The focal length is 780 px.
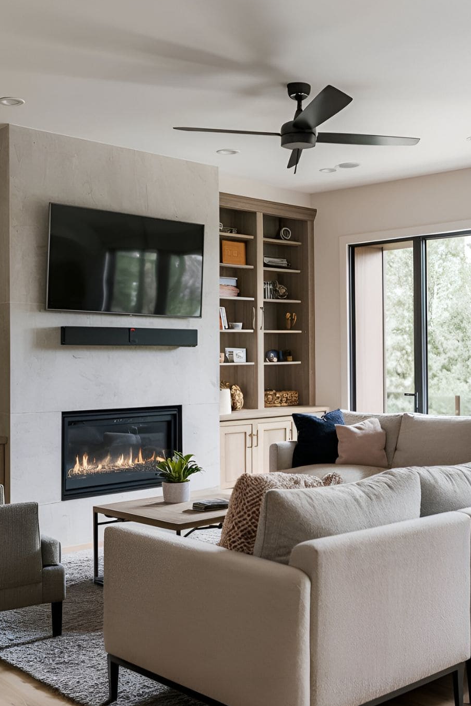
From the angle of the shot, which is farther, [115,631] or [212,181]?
[212,181]

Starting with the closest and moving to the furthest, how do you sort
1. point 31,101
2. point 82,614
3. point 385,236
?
point 82,614
point 31,101
point 385,236

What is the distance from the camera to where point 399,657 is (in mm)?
2535

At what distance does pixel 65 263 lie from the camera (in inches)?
212

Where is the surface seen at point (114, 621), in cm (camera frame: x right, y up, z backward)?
(-44, -98, -282)

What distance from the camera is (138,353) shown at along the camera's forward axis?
590 centimetres

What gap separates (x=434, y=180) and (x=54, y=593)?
493cm

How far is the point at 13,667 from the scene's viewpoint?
10.6ft

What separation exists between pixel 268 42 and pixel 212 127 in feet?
4.85

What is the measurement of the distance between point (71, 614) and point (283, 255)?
485 centimetres

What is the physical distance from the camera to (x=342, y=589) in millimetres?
2341

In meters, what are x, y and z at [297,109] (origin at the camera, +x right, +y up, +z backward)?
(0.37, 1.46, -4.67)

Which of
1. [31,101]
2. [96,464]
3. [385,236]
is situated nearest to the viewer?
[31,101]

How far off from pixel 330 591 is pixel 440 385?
481cm

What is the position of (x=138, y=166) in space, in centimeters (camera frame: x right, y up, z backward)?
(-73, 141, -589)

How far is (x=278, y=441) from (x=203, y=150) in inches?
105

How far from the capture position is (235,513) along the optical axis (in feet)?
8.61

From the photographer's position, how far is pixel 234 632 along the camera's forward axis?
7.73 ft

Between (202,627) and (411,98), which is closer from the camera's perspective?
(202,627)

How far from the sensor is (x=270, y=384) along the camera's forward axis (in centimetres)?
791

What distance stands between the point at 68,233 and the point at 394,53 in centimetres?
250

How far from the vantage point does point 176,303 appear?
20.0 ft

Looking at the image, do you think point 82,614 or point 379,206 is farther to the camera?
point 379,206
